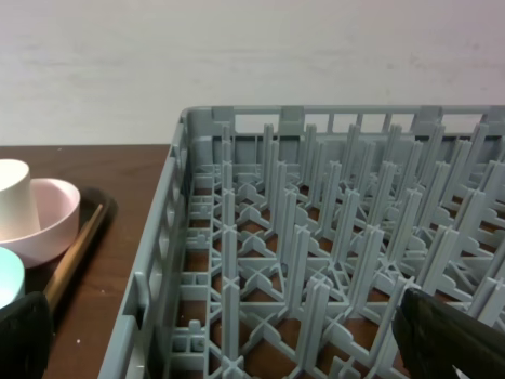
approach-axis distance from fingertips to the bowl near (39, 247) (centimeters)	20.4
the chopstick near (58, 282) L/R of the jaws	left
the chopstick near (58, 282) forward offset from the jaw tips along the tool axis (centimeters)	17.7
